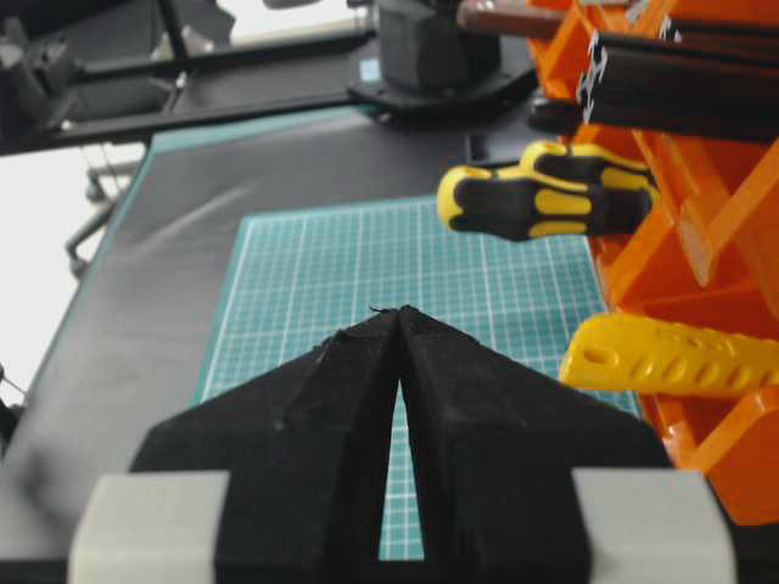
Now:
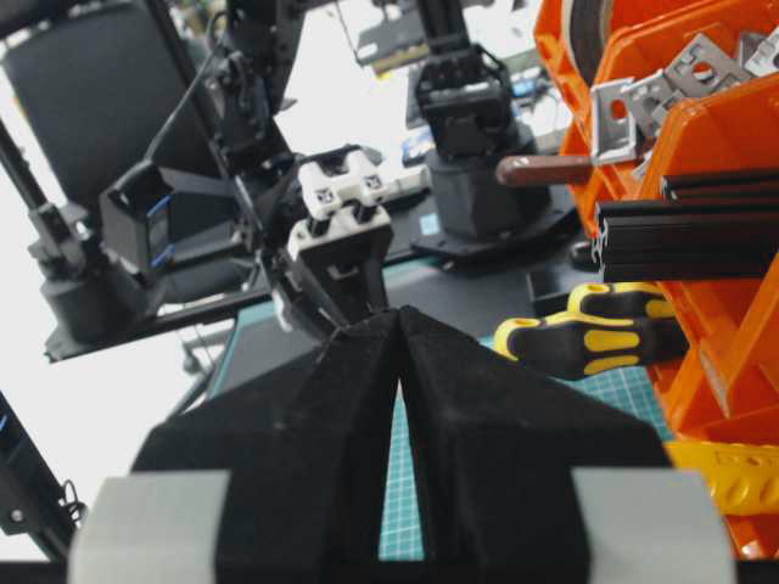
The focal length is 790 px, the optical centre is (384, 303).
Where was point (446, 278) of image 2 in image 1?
[380, 130]
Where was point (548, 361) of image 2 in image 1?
[493, 218]
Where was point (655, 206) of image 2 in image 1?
[657, 45]
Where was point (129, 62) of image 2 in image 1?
out of view
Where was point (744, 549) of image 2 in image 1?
[670, 429]
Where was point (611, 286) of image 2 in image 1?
[569, 148]
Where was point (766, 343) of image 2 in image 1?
[769, 207]
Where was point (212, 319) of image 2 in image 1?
[121, 139]
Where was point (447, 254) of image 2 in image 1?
[385, 105]
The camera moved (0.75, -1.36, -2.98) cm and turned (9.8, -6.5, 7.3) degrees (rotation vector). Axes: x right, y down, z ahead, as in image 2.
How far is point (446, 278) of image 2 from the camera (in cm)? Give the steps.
In image 1: (380, 130)
Lens distortion: small
With the camera's turn undone = (380, 130) rotated by (-9.8, 6.5, -7.3) degrees = (456, 263)
Parallax in y = 263 - 278 = -15 px
Pixels from centre = 263 - 303 = -40 px
Depth = (focal length * move down - pixels from centre * move ahead) / parallax = (790 * (-1.36) - (-40) * (-2.98)) / (-15) = (-1074.4 - 119.2) / (-15) = -1193.6 / (-15) = 79.6 cm
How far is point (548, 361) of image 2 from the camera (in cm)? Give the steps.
In image 1: (493, 218)
Lens distortion: small
With the camera's turn undone = (493, 218) rotated by (-9.8, 6.5, -7.3) degrees = (582, 334)
Parallax in x = 582 - 548 = 34 px
Pixels from centre = 582 - 384 = 198 px
Depth = (focal length * move right - pixels from centre * move ahead) / parallax = (790 * 0.75 - 198 * (-2.98)) / 34 = (592.5 - (-590.04)) / 34 = 1182.54 / 34 = 34.8 cm
